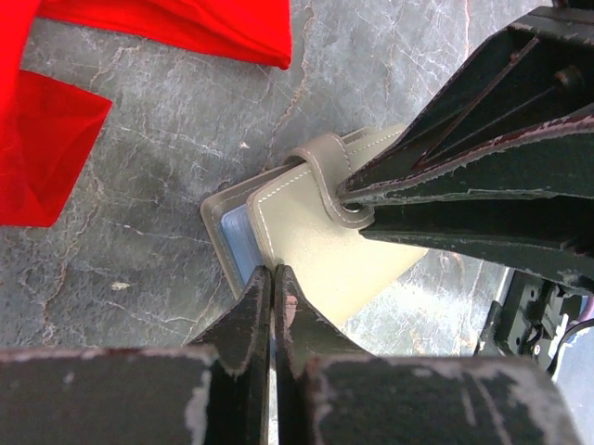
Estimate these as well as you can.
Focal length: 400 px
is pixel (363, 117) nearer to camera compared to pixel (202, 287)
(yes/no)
No.
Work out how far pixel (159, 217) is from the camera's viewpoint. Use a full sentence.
From where the picture was taken, pixel (159, 217) is about 14.3 centimetres away.
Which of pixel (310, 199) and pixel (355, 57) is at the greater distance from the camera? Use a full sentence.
Out of pixel (310, 199) and pixel (355, 57), the one further from the camera is pixel (355, 57).
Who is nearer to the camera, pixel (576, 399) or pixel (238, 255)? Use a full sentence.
Of pixel (576, 399) and pixel (238, 255), the one in front from the camera's view is pixel (238, 255).
